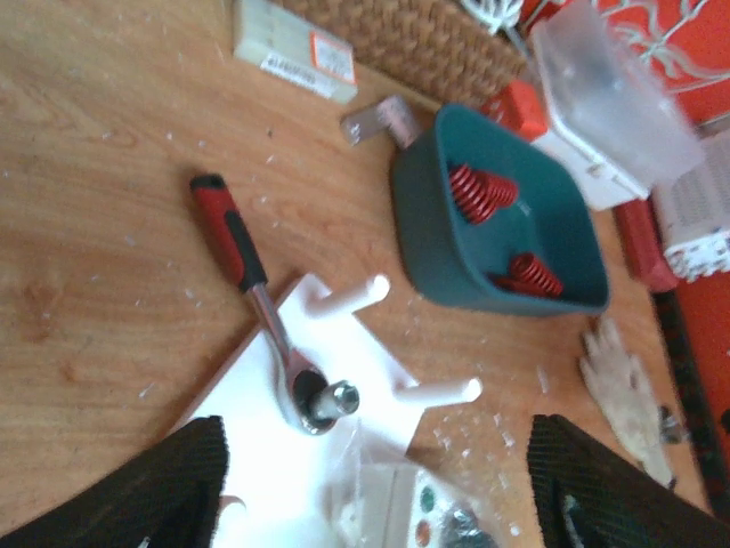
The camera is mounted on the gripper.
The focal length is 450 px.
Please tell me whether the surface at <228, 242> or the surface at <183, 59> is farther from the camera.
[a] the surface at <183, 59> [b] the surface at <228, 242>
a
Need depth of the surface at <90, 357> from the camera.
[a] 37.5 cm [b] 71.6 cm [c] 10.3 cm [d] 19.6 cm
d
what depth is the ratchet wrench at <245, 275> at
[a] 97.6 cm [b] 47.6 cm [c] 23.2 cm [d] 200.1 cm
c
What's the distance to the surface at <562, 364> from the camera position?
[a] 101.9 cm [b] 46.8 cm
b
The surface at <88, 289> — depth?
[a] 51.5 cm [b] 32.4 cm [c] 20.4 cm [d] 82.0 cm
c
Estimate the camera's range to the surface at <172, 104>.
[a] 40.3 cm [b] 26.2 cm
b
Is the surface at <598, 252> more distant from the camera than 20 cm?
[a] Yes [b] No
a
